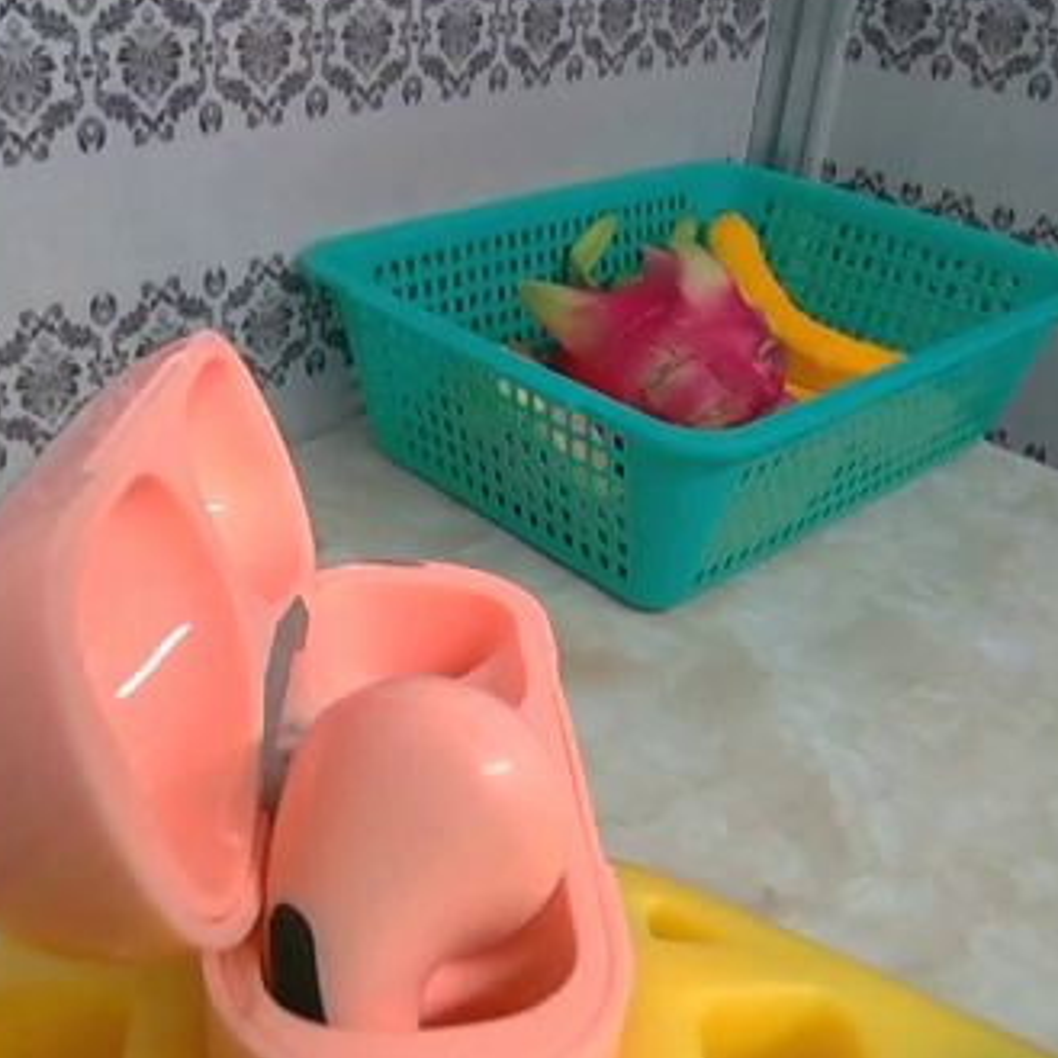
Does a leftward nudge carry the lid toward the centre or away from the centre of the image? away from the centre
Would sliding the lid rightward in the image start closing the horizontal gap to the pink earbud at (422, 821)? yes
